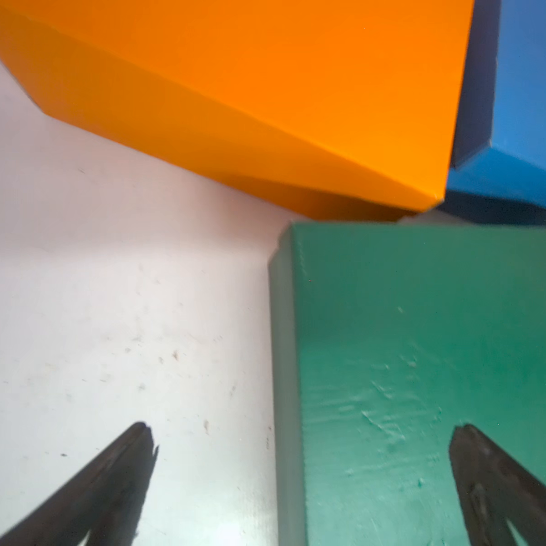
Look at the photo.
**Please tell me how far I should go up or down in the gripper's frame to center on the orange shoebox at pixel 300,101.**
9 cm up

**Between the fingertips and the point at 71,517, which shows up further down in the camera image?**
the point at 71,517

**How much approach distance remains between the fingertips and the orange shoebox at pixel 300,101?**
17 cm

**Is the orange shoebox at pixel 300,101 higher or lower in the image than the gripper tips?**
higher

